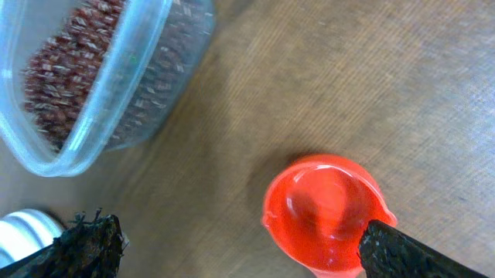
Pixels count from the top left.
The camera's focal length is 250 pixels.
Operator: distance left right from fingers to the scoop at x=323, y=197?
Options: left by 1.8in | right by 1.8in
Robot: right by 1.8in
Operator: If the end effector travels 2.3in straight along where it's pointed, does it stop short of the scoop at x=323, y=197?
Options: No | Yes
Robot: No
